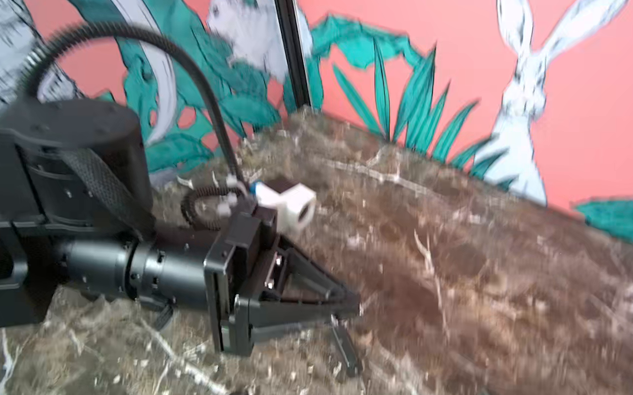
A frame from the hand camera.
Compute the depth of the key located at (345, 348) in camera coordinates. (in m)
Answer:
Its depth is about 0.385 m.
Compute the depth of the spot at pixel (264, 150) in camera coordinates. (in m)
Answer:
Its depth is about 0.742 m.
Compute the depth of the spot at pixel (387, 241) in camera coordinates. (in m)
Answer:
Its depth is about 0.497 m.
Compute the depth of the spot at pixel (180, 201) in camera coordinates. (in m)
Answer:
Its depth is about 0.651 m.
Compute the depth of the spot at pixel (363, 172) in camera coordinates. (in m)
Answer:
Its depth is about 0.633 m.
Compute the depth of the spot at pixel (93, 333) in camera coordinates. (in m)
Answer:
Its depth is about 0.470 m.
